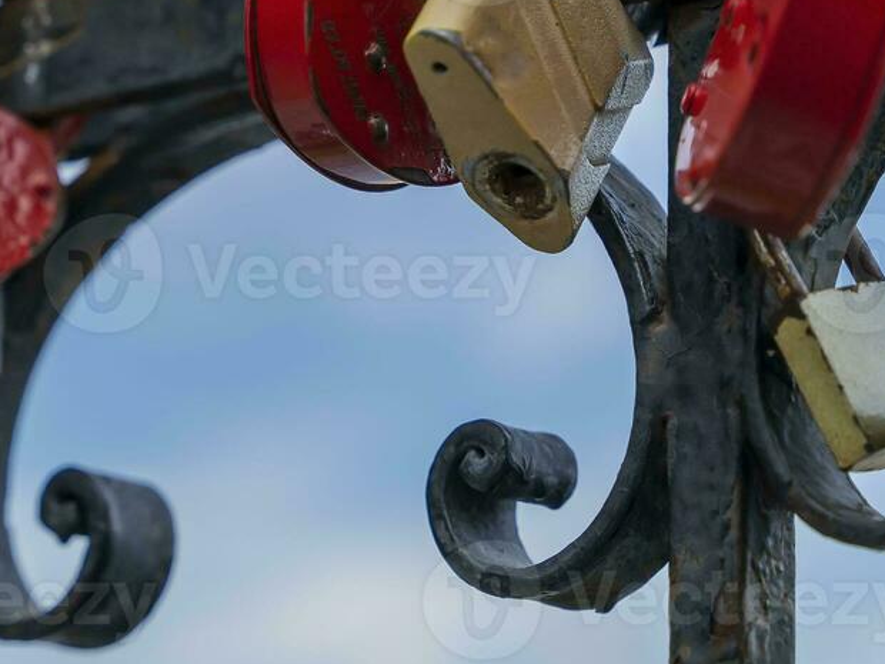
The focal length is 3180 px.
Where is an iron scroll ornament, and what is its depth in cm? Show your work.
Pixel: (550, 463)
Edges: (517, 597), (660, 203)
Size in the image = sqrt((660 - 517)^2 + (597 - 203)^2) = 419 px
Physical size: about 7.4 cm
Depth = focal length * physical size / size in the image = 3180 * 7.4 / 419 = 56.2 cm
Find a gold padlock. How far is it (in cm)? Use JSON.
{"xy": [533, 49], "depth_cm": 52.6}
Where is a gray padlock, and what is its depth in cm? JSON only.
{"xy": [854, 357], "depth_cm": 53.2}
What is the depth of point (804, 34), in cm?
48.5
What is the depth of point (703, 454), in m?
0.55
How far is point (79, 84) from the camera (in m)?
0.64
